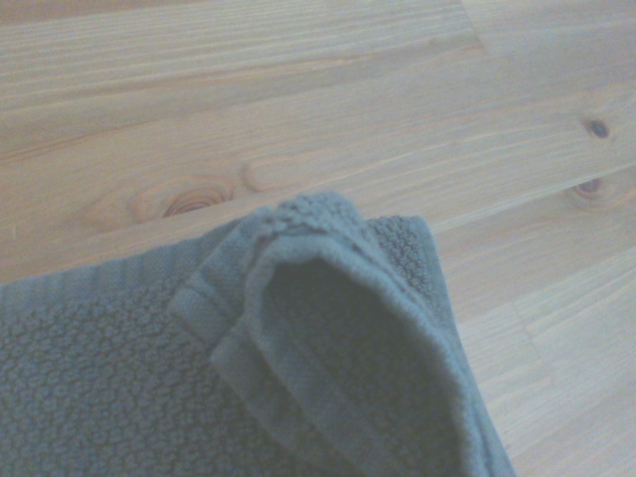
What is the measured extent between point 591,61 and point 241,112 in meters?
0.25

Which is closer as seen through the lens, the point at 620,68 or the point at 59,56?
the point at 59,56

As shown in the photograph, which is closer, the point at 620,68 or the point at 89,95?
the point at 89,95

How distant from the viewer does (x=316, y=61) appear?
0.32m

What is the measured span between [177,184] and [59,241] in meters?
0.06

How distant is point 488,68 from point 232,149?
6.91 inches

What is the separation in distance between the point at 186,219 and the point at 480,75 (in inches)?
8.00

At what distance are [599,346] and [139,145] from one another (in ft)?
0.85

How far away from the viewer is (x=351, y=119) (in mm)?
319

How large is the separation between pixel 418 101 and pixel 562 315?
141mm

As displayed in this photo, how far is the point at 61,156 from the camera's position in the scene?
26.0 cm

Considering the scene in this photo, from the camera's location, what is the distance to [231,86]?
0.30 metres

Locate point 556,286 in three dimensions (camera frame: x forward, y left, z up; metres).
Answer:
(0.331, -0.131, -0.022)

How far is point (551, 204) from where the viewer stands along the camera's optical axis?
34.9cm

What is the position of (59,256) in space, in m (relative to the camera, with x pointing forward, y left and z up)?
(0.247, 0.104, -0.005)

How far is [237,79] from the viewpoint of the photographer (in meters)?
0.30

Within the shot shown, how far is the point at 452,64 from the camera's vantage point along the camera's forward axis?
14.08 inches

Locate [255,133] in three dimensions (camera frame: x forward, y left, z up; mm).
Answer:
(297, 29, 55)

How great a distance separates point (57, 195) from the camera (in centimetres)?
25.4

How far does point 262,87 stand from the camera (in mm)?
307

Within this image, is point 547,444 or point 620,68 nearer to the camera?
point 547,444
